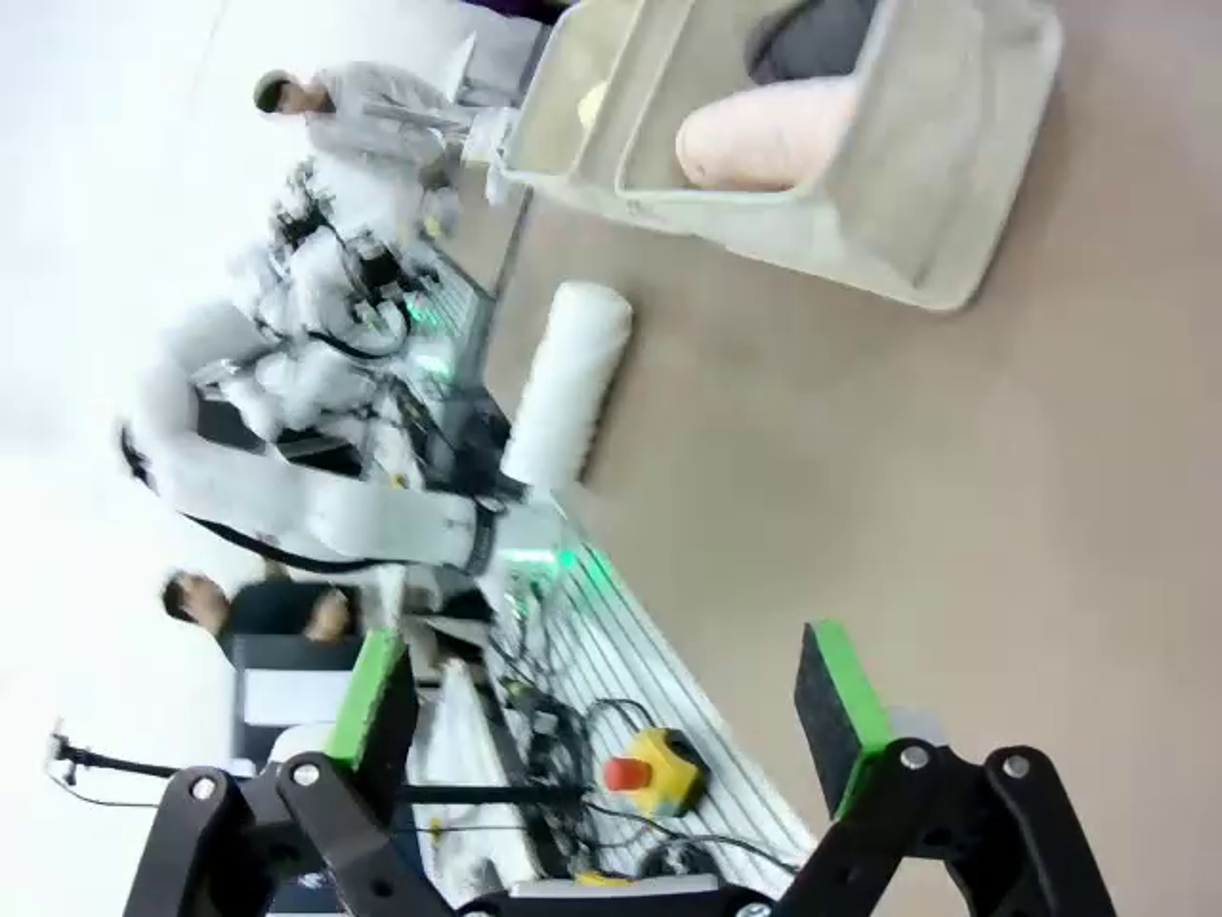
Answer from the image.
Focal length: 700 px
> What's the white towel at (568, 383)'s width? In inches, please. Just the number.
3.1
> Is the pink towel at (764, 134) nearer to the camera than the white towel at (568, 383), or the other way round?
pink towel
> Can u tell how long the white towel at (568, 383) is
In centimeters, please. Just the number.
21.9
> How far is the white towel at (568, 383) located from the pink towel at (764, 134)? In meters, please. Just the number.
0.331
